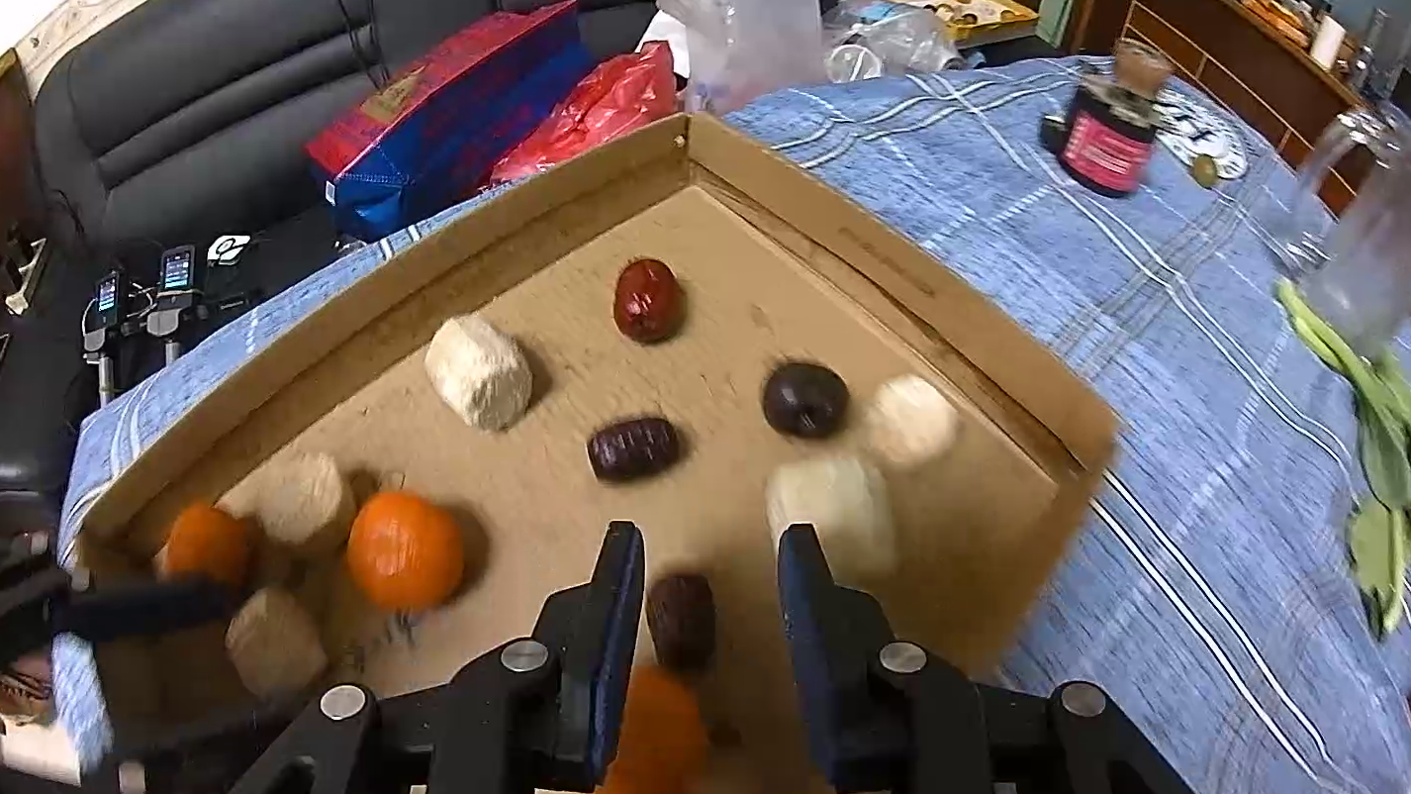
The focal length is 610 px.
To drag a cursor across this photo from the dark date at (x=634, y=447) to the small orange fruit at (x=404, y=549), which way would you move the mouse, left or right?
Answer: left
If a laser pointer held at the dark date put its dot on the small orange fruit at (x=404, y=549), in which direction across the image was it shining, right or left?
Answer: left
